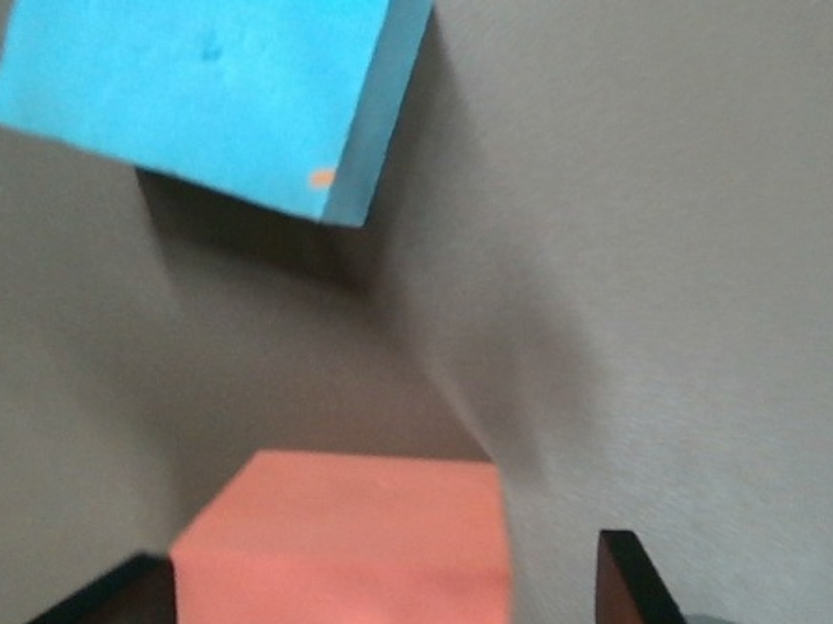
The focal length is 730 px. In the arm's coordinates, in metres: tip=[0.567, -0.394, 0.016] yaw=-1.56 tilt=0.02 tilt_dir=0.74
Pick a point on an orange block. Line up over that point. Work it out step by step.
Orange block: pixel (337, 591)
Where the gripper would land: (386, 565)
Gap right in the picture: about -0.006 m
Gap up in the picture: about 0.012 m (measured in the arm's xy plane; from this camera angle, the point appears below the landing spot)
Picture right, in the arm's axes = (cos(yaw), sin(yaw)) = (cos(-1.56), sin(-1.56)) = (0.011, -1.000)
Picture up, in the arm's axes = (-sin(yaw), cos(yaw)) = (1.000, 0.011)
Move = gap right * picture right + gap up * picture up = -0.006 * (0.011, -1.000) + 0.012 * (1.000, 0.011) = (0.012, 0.006) m
Target = tip + move = (0.567, -0.394) + (0.012, 0.006) = (0.579, -0.388) m
Length of the move = sqrt(0.012^2 + 0.006^2) = 0.013 m
Already lined up (within 0.02 m)? 0.013 < 0.02, so yes
